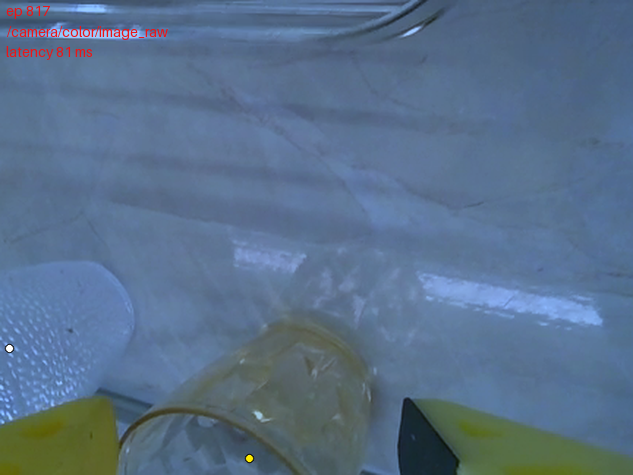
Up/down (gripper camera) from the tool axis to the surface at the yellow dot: Down.
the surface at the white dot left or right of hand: Left.
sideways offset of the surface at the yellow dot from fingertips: 0.2 cm left.
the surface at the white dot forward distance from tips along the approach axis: 8.9 cm.
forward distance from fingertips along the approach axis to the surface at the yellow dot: 6.1 cm.
